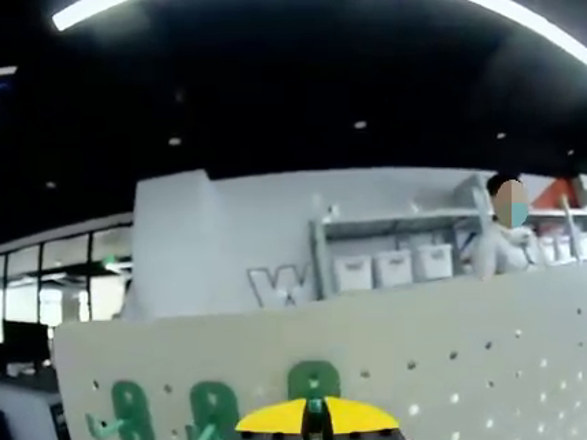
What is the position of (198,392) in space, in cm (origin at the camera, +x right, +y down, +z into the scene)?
(-4.9, 8.4, 12.1)

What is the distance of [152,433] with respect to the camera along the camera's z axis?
11.2cm

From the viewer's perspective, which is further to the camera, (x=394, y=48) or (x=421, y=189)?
(x=421, y=189)

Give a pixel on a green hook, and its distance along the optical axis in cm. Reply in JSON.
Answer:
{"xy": [314, 381], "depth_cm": 11.7}

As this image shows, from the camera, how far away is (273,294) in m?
2.513

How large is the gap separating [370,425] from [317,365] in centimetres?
5.2

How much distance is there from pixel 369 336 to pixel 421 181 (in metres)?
3.070

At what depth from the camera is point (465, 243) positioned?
2.656 meters

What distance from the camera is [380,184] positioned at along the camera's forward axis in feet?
9.315

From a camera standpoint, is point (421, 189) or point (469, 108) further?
point (421, 189)

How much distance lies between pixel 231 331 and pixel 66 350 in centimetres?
11.5

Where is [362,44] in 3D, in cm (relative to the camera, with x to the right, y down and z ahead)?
(44.2, -122.0, 169.5)

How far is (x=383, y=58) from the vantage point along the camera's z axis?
179.3cm

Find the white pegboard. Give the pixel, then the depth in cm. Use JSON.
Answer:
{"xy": [512, 381], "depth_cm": 11.8}

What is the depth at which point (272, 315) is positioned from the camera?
13.4 centimetres

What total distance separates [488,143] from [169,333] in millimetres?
3347

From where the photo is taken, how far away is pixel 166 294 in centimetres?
231.0

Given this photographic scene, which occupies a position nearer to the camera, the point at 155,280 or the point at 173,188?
the point at 155,280

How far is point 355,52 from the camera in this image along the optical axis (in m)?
1.760
